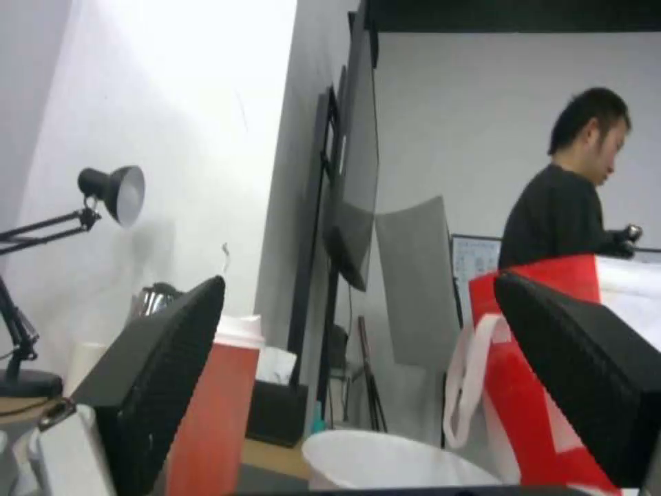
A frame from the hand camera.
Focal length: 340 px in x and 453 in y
closer to camera: the spot at pixel 409,82 or the spot at pixel 244,66?
spot at pixel 244,66
closer to camera: the spot at pixel 642,107 or the spot at pixel 226,138?
spot at pixel 226,138
closer to camera: the spot at pixel 73,288 or the spot at pixel 559,282?
spot at pixel 559,282
For this image, determine the depth of the spot at pixel 104,55. In inches, please.
45.5
Q: distance between the spot at pixel 642,107 and the spot at pixel 73,288? In inches, please.
155.5
